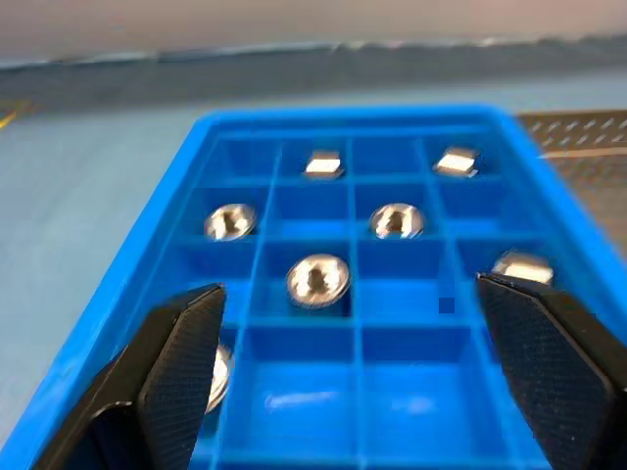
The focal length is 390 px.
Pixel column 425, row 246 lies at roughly 21.8 cm from the camera.
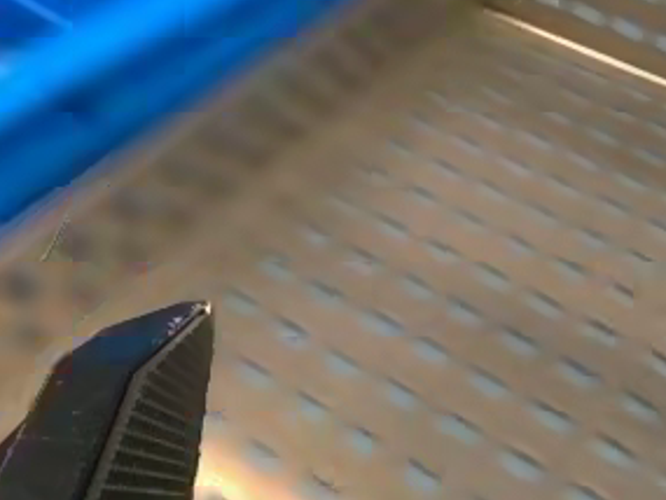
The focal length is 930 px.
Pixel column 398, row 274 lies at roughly 25.7 cm from the camera.
